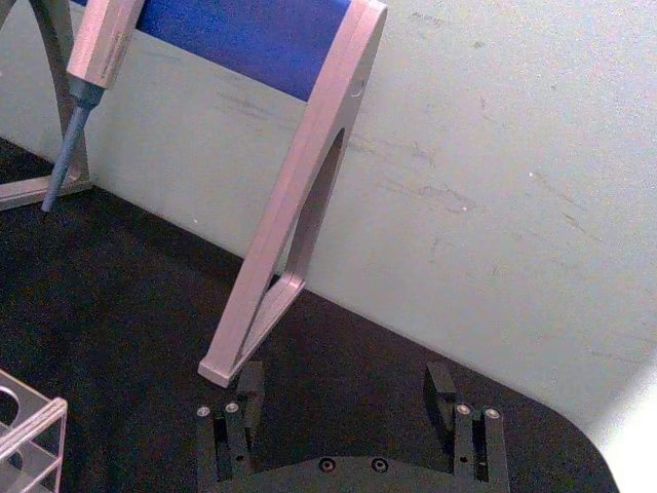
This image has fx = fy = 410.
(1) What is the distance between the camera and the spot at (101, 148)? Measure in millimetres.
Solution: Depth: 469 millimetres.
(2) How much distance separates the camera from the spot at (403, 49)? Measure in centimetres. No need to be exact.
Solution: It's roughly 35 centimetres from the lens.
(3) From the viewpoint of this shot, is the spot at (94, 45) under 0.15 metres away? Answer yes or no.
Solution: no
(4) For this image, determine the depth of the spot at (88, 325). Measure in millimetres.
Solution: It's 303 millimetres away.
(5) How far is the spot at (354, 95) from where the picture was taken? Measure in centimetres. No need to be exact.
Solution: The spot at (354, 95) sits about 27 centimetres away.
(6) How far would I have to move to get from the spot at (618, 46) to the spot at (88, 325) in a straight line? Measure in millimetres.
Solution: About 458 millimetres apart.
